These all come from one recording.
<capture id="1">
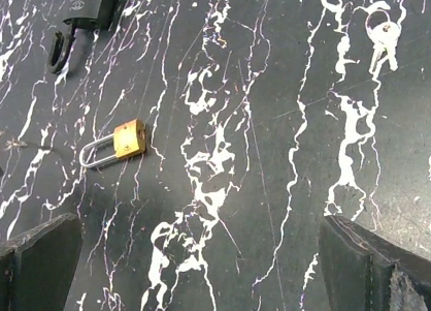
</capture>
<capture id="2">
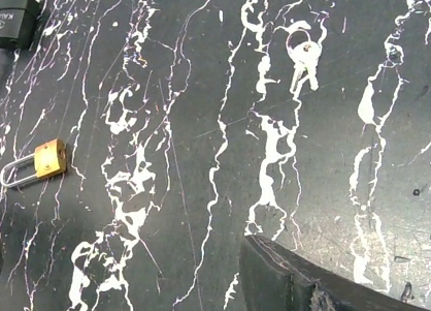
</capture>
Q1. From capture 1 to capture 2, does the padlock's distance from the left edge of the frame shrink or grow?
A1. Shrink.

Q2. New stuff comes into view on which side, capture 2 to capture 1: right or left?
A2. Left.

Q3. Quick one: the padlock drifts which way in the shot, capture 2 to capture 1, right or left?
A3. Right.

